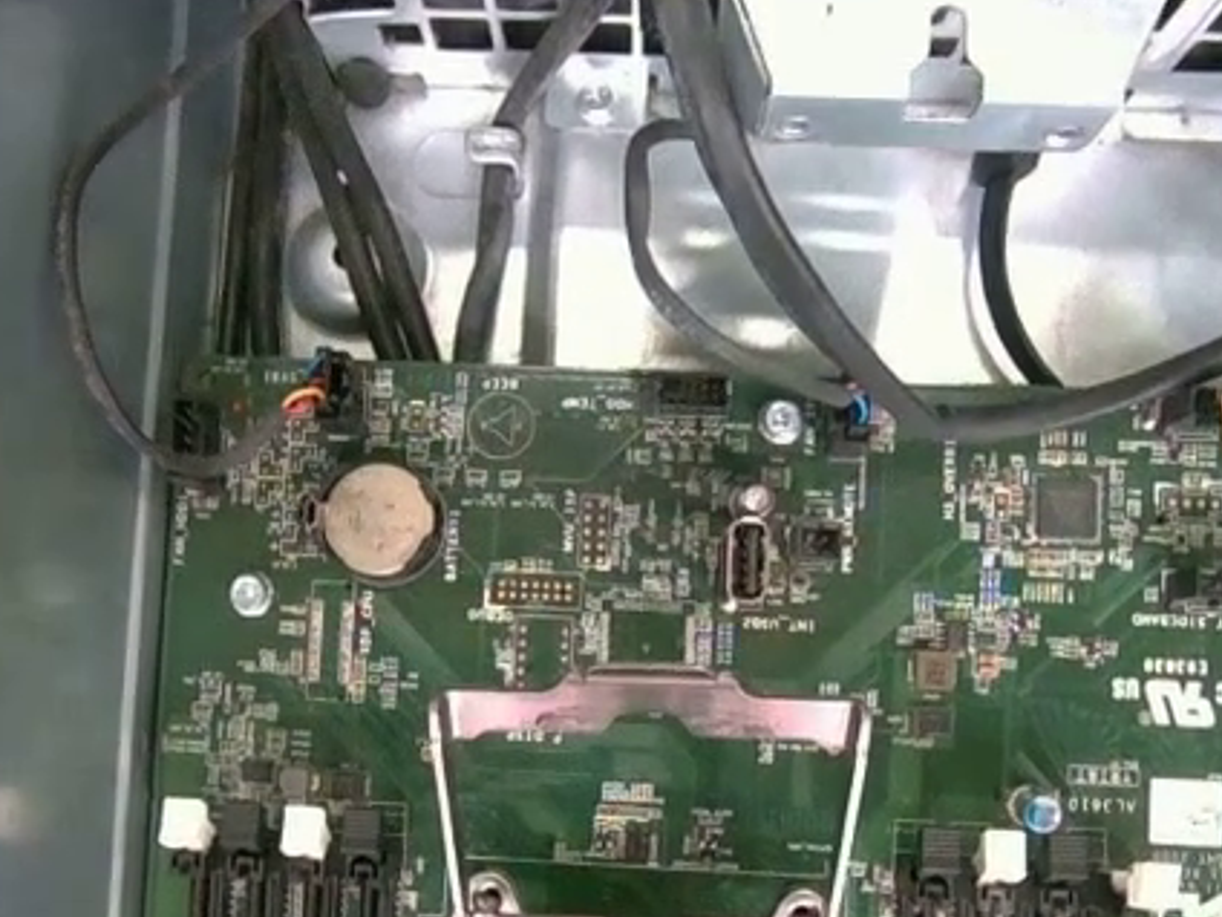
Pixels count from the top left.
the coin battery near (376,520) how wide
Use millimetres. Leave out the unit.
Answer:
22
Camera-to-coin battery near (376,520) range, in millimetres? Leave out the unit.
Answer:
202
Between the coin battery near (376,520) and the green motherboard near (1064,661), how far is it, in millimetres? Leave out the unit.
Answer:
125
